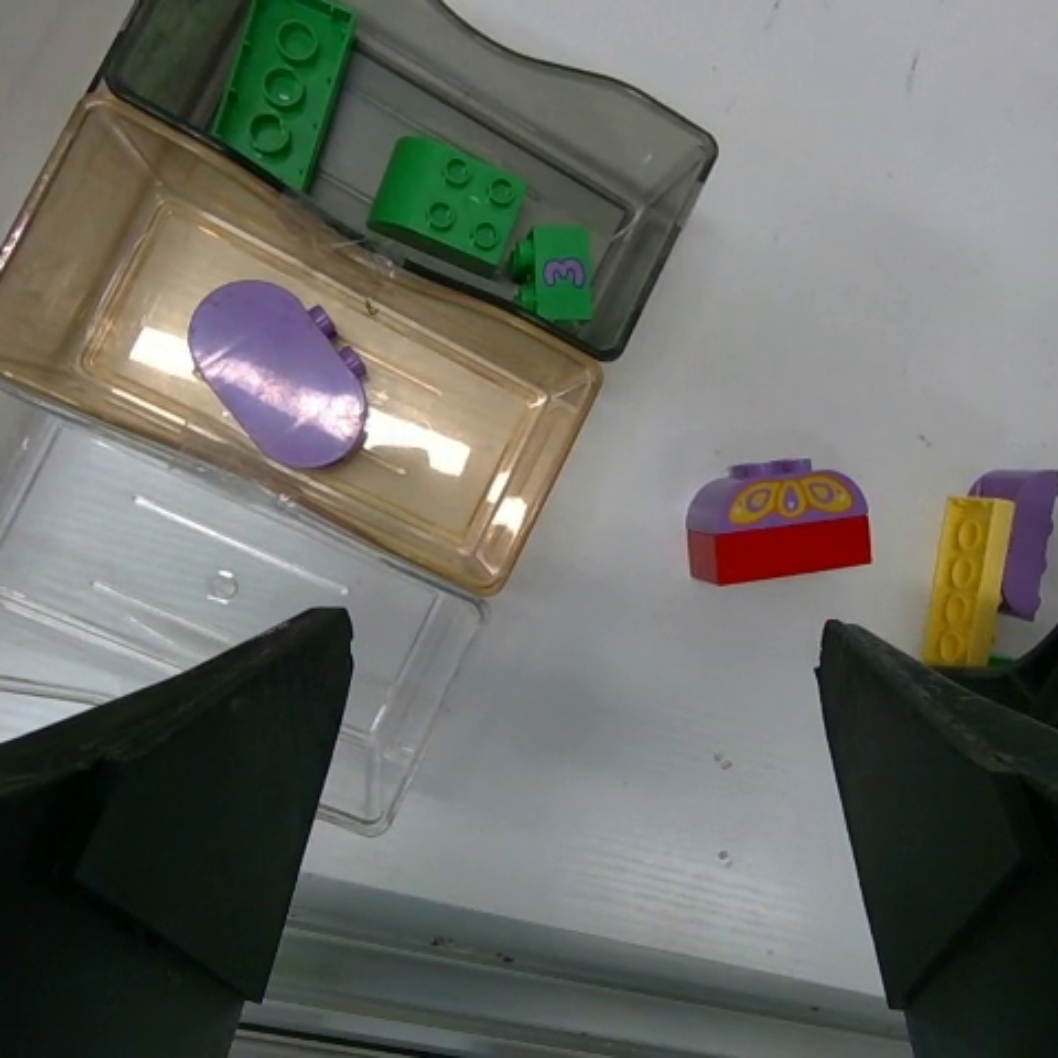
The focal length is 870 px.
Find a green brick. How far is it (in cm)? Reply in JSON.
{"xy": [294, 54], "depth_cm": 28.5}
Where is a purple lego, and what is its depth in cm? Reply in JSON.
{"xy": [1034, 490], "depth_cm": 35.2}
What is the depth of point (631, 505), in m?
0.339
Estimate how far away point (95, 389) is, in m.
0.288
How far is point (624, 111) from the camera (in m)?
0.276
